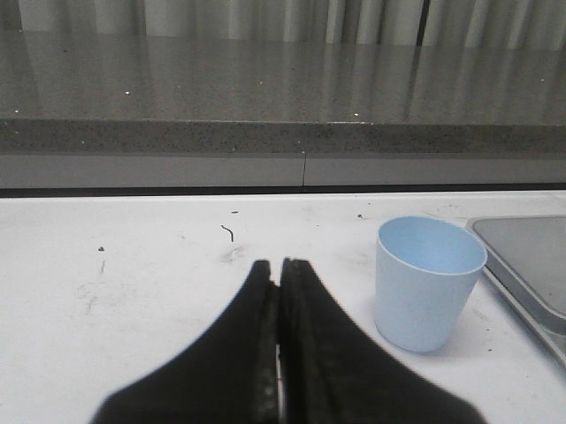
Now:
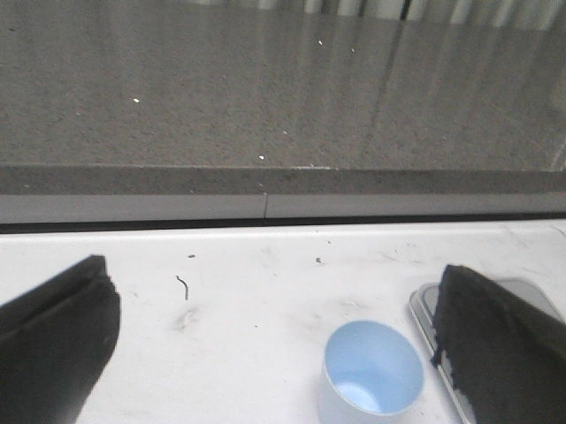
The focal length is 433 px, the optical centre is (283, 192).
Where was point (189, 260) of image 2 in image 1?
[232, 214]
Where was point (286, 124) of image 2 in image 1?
[319, 99]
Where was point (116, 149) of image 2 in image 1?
[163, 112]
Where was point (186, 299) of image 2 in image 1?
[231, 241]
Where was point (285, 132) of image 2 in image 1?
[318, 103]
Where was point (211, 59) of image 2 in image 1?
[245, 66]
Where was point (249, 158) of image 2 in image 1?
[287, 117]
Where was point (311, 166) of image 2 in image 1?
[347, 121]
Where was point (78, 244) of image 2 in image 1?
[125, 202]
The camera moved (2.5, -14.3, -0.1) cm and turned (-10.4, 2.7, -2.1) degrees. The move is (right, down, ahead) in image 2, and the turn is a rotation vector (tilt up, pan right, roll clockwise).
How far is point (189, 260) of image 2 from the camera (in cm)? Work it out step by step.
Same point in image 1: (232, 214)
Lens distortion: small
Corrected for the turn = (232, 214) rotated by (10.4, -2.7, 2.1) degrees = (211, 133)
Shift in y = 133 − 260 = -127 px
Pixels from centre = 133 − 192 = -59 px
Depth = (focal length × move down − pixels from centre × move ahead) ÷ shift = (433 × (-14.3) − (-59) × (-0.1)) ÷ (-127) = (-6191.9 − 5.9) ÷ (-127) = -6197.8 ÷ (-127) = 48.8 cm
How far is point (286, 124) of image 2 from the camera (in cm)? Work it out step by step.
Same point in image 1: (319, 99)
Lens distortion: small
Corrected for the turn = (319, 99) rotated by (10.4, -2.7, 2.1) degrees = (305, 14)
Shift in y = 14 − 124 = -110 px
Pixels from centre = 14 − 192 = -178 px
Depth = (focal length × move down − pixels from centre × move ahead) ÷ shift = (433 × (-14.3) − (-178) × (-0.1)) ÷ (-110) = (-6191.9 − 17.8) ÷ (-110) = -6209.7 ÷ (-110) = 56.5 cm
